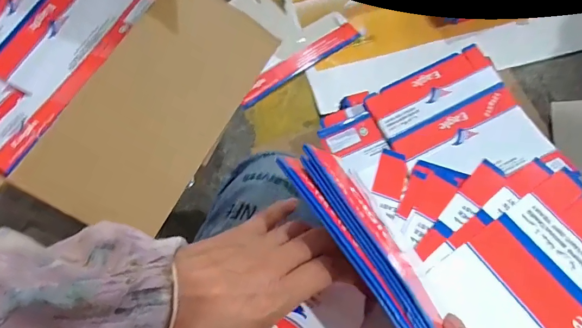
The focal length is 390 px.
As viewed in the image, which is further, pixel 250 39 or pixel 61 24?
pixel 61 24

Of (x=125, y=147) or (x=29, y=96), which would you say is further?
(x=29, y=96)

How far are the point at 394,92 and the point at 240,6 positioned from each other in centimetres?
52.8

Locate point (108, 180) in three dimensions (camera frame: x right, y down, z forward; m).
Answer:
(-0.244, 0.022, 0.520)

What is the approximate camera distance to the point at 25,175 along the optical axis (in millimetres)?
457

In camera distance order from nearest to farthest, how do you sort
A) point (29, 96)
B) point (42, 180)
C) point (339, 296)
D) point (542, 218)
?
point (339, 296)
point (542, 218)
point (42, 180)
point (29, 96)

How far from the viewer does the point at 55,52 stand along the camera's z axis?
61.7 centimetres

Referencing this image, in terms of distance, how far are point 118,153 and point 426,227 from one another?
0.405m

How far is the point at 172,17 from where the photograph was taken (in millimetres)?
542

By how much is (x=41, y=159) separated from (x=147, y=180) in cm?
13.0

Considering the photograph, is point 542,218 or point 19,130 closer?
point 542,218

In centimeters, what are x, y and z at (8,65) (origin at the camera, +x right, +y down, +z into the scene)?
(-46.9, -16.4, 64.4)

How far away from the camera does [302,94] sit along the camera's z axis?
0.915 metres

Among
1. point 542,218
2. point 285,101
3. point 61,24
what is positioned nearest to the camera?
point 542,218

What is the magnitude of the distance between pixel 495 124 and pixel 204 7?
519 mm

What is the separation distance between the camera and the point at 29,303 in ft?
0.606

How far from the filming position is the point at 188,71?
55.7 cm

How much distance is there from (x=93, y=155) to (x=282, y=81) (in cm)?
51.5

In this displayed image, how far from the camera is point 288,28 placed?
3.189ft

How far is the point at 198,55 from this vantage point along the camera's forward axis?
55.8cm

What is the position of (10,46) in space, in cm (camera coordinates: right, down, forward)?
(-46.5, -19.5, 64.3)

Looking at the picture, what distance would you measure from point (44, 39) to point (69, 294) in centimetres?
59.8

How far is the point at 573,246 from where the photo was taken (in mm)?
334
